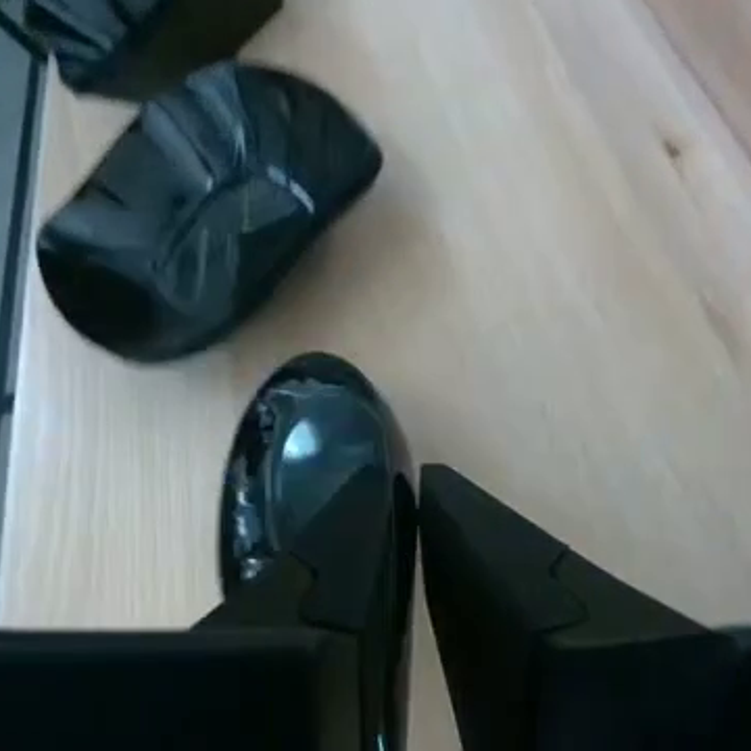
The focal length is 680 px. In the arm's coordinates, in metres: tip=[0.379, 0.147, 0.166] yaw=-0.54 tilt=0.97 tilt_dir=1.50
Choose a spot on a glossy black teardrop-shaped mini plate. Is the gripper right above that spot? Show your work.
Glossy black teardrop-shaped mini plate: pixel (245, 159)
Spot straight below the gripper: (652, 625)
Gap right in the picture ≈ -0.035 m
Gap up in the picture ≈ 0.088 m
Picture right, in the arm's axes = (cos(yaw), sin(yaw)) = (cos(-0.54), sin(-0.54)) = (0.858, -0.514)
Picture up, in the arm's axes = (-sin(yaw), cos(yaw)) = (0.514, 0.858)
Move = gap right × picture right + gap up × picture up = -0.035 × (0.858, -0.514) + 0.088 × (0.514, 0.858) = (0.015, 0.093) m
New position = tip + move = (0.379, 0.147) + (0.015, 0.093) = (0.394, 0.240) m
Length of the move = √(0.015² + 0.093²) = 0.094 m
Lined up (within 0.02 m)? 0.094 ≥ 0.02, so no
